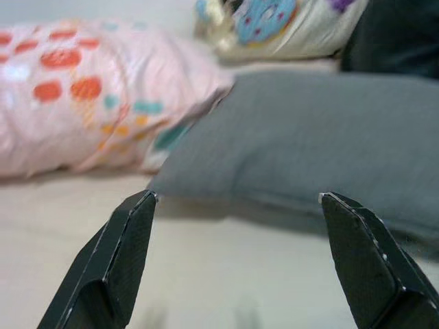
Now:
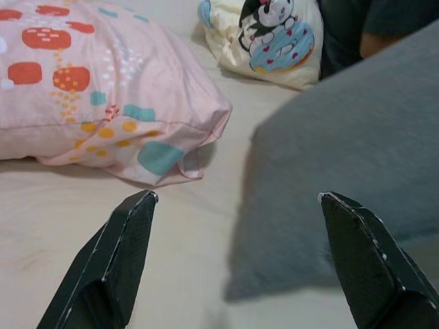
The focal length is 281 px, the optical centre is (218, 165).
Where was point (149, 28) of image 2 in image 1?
[147, 32]
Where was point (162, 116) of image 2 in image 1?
[169, 106]
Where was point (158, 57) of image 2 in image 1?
[158, 55]
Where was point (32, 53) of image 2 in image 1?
[50, 73]
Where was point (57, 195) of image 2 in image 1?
[92, 194]
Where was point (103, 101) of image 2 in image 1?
[115, 103]
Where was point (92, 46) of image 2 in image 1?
[99, 57]
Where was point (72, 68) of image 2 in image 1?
[85, 79]
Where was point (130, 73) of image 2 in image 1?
[135, 73]
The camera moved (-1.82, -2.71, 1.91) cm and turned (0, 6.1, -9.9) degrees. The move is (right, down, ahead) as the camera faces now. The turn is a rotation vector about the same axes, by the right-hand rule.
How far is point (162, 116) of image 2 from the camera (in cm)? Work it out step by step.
Match in image 1: (169, 106)
Lens distortion: small
Corrected for the turn = (169, 106) rotated by (0, -6.1, 9.9) degrees = (149, 94)
Shift in y = 94 - 116 = -22 px
Pixels from centre = 94 - 165 = -71 px
Depth = (focal length × move down - pixels from centre × move ahead) / shift = (281 × (-2.71) - (-71) × 1.91) / (-22) = (-761.51 - (-135.61)) / (-22) = -625.9 / (-22) = 28.4 cm
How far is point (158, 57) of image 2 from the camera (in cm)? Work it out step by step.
Match in image 1: (158, 55)
Lens distortion: small
Corrected for the turn = (158, 55) rotated by (0, -6.1, 9.9) degrees = (147, 41)
Shift in y = 41 - 57 = -16 px
Pixels from centre = 41 - 165 = -124 px
Depth = (focal length × move down - pixels from centre × move ahead) / shift = (281 × (-2.71) - (-124) × 1.91) / (-16) = (-761.51 - (-236.84)) / (-16) = -524.67 / (-16) = 32.8 cm
